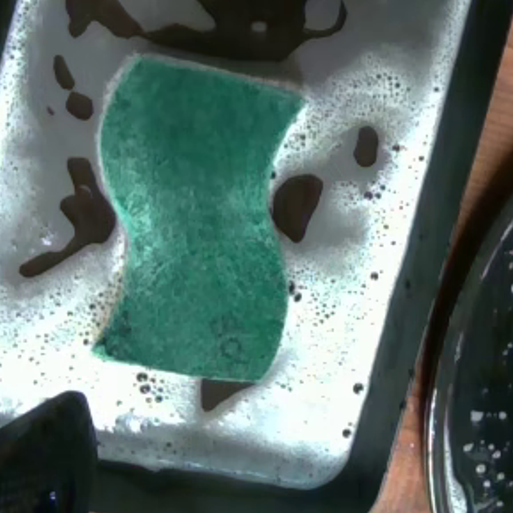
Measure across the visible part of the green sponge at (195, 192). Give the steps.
Real span ≈ 11.3 cm
Edges: (181, 374), (205, 69)
Span in pixels = √((205 - 181)² + (374 - 69)²) = 306 px
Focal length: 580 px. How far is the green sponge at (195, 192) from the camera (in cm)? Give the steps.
Distance from the camera = focal length · real span / span in pixels = 580 · 11.3 / 306 = 21.4 cm
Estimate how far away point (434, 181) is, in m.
0.254
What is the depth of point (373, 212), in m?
0.252
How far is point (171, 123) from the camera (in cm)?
21.0
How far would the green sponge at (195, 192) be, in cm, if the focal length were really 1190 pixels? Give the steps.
Distance from the camera = focal length · real span / span in pixels = 1190 · 11.3 / 306 = 43.9 cm
